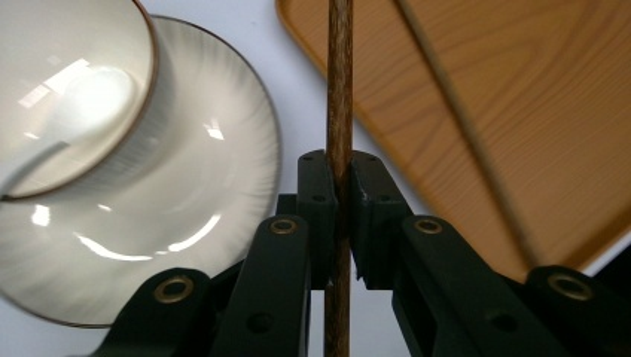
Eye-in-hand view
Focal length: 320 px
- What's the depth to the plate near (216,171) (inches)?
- roughly 8.0 in
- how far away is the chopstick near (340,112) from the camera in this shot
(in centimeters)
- roughly 9.4 cm
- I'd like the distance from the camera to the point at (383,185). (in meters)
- roughly 0.084 m
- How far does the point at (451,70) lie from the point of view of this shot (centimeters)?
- roughly 21.8 cm
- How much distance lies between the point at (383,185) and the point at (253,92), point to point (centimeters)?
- roughly 13.6 cm
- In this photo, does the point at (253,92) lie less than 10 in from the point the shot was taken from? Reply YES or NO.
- YES
